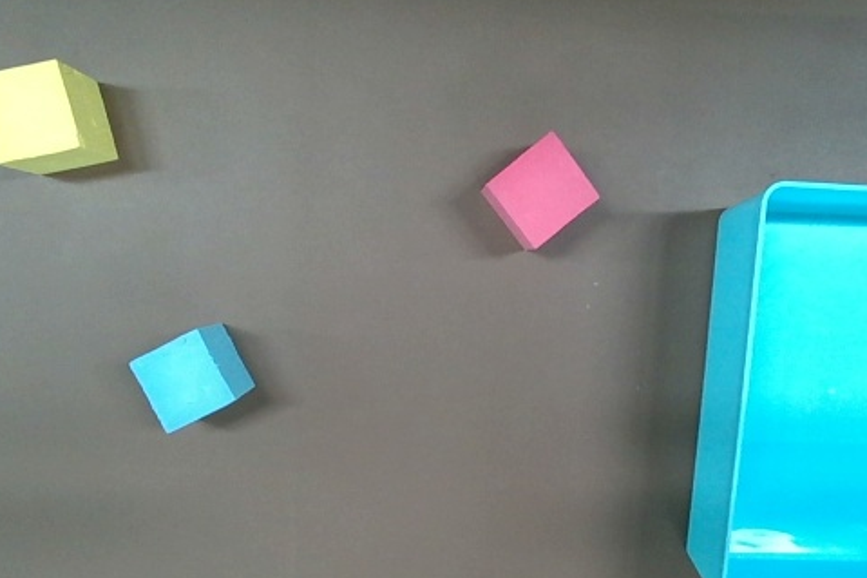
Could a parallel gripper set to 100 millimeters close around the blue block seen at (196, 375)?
yes
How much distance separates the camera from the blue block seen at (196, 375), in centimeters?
The camera is 52.2 centimeters from the blue block seen at (196, 375).
